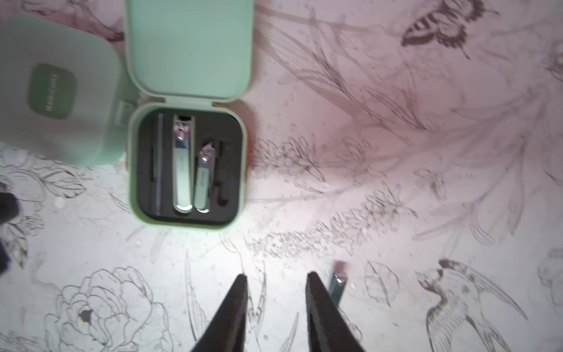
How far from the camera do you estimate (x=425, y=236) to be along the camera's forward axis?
0.657 feet

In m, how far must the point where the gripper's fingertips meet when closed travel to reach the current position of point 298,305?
0.137

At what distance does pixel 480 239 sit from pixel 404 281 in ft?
0.281

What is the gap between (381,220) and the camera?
0.655ft

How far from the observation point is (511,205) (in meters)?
0.198

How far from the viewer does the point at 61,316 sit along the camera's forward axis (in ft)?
0.688

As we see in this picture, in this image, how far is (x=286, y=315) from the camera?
207 millimetres

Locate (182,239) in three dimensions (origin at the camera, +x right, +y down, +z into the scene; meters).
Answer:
(-0.098, 0.064, 0.204)

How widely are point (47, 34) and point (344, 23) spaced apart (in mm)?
260

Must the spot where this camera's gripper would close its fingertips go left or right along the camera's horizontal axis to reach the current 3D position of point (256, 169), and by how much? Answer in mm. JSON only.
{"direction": "left", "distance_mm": 22}

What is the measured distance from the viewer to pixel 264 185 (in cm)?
19.9

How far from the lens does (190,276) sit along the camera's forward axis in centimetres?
20.5

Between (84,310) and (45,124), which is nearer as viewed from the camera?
(45,124)

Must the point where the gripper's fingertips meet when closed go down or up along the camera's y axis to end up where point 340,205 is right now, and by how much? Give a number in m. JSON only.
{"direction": "up", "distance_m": 0.019}

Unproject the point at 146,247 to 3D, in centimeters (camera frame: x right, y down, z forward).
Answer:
(-13.5, 7.3, 20.4)

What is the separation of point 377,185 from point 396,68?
0.107 meters

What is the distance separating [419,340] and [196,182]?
27.5 centimetres

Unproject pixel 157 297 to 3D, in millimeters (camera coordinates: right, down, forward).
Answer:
(-125, 123, 207)

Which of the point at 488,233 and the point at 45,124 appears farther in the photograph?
the point at 488,233

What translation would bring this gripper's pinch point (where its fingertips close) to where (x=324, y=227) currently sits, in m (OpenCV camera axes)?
(0.047, 0.001, 0.105)

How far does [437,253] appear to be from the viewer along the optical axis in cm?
20.1

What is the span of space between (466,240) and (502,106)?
0.127 metres

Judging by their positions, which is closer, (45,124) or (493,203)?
(45,124)

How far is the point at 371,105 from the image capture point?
0.193 meters

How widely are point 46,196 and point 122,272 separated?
4.17 inches
